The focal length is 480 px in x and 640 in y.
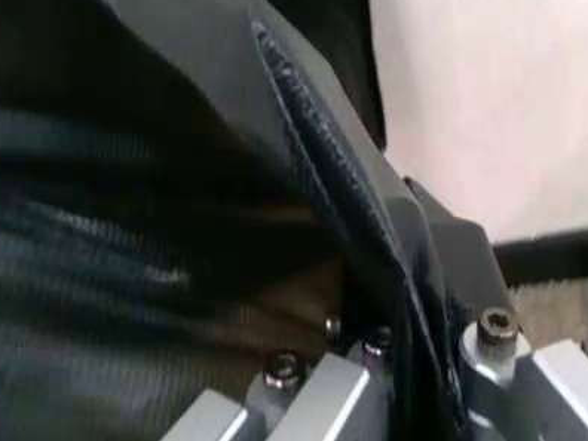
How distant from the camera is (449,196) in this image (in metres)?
0.463

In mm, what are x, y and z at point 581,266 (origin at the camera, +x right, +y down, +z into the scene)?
(303, 37, 476)

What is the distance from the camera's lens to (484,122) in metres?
0.412

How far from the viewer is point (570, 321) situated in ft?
1.523

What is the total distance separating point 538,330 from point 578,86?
0.635ft

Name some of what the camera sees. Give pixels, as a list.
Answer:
- bag (374, 250)

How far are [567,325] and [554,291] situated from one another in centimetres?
3.4

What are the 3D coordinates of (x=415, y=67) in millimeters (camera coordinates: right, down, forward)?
(103, -98, 400)

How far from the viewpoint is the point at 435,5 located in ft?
1.206

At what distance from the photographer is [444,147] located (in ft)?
1.423

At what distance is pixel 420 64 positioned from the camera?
397 millimetres

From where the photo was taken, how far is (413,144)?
438 millimetres

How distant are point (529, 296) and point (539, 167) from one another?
0.122 m

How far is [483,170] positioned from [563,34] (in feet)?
0.382

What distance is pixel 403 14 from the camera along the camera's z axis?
1.240 ft
